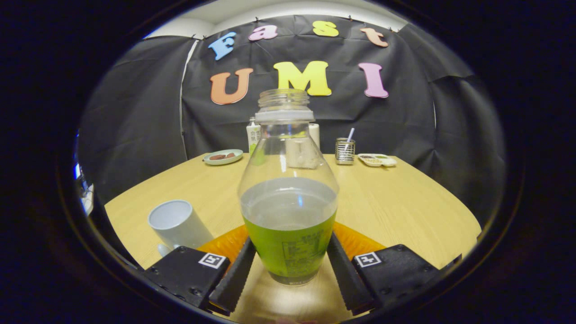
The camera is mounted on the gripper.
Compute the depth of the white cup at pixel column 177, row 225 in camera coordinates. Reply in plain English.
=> The white cup at pixel column 177, row 225 sits about 10.7 cm away.
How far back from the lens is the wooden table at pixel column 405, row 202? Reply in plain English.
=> I'd estimate 25.6 cm.
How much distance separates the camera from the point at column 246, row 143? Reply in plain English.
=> Around 83.6 cm.
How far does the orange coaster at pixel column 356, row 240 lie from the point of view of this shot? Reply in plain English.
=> 9.9 cm, roughly.
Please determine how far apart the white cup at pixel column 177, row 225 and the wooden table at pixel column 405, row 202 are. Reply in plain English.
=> It's about 42.6 cm.
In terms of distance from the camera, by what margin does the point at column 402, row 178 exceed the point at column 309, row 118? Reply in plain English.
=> by 29.0 cm
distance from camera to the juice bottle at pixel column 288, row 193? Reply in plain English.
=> 8.3 cm or so.
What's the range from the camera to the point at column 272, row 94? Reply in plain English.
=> Depth: 8.8 cm.
